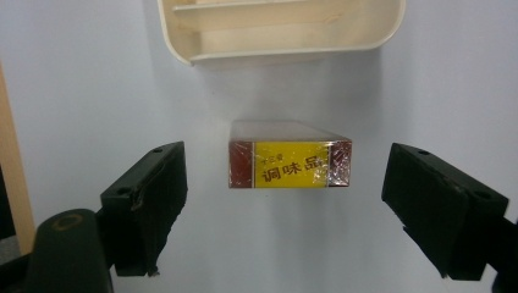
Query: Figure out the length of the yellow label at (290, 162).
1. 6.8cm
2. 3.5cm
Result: 2
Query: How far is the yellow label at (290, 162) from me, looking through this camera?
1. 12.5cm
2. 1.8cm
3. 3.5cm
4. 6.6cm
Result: 1
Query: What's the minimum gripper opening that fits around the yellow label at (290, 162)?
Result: 2.1cm
